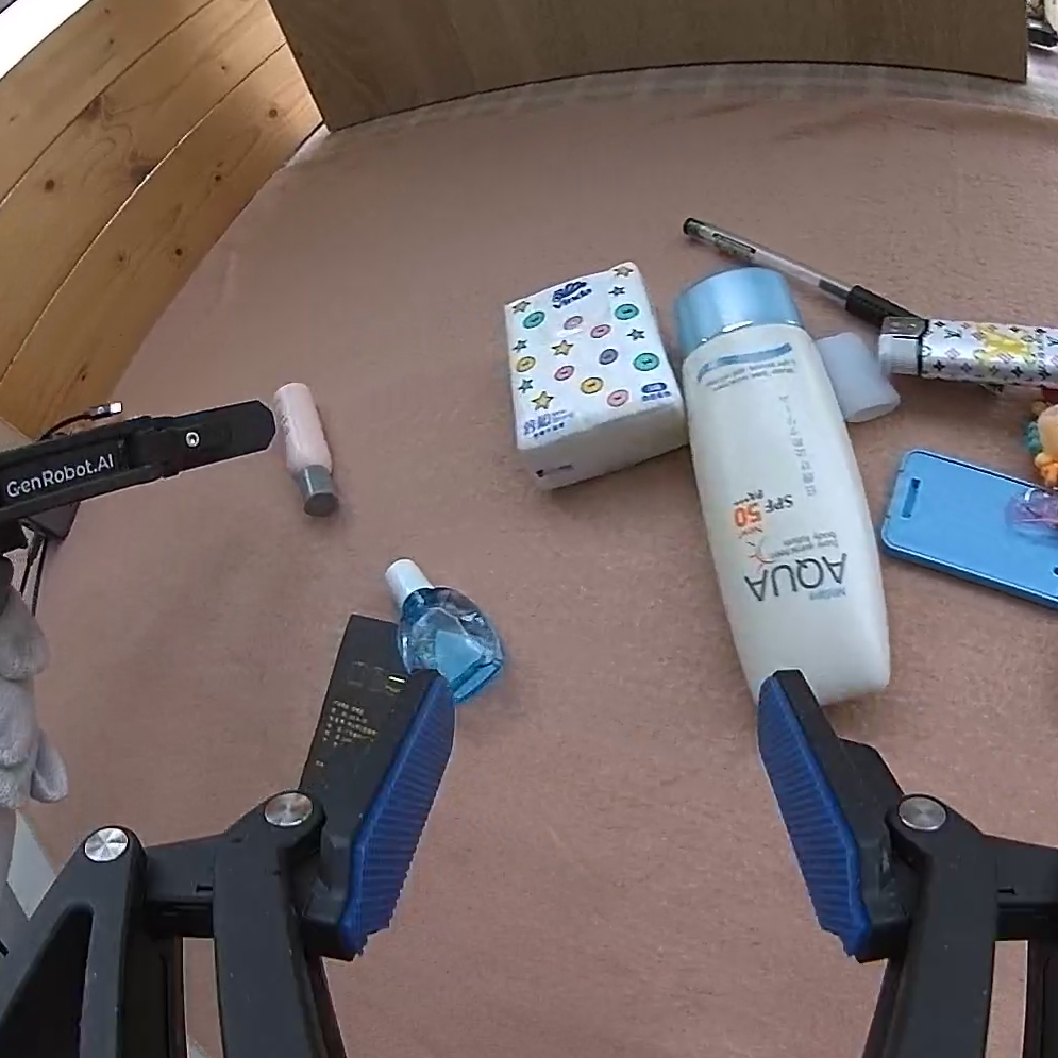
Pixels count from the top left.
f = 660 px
If a crop box centered on the white AQUA tube located at <774, 479> were slid until it was centered on the patterned tube located at <998, 354>, would it slide right or left?
Right

On which side should I place a label so it stays clear of the blue card holder located at <998, 532>, left or right?
Left

To correct an aim that landed on the white AQUA tube located at <774, 479> when the patterned tube located at <998, 354> was the target, which way in the image should it move, right or left?
Right

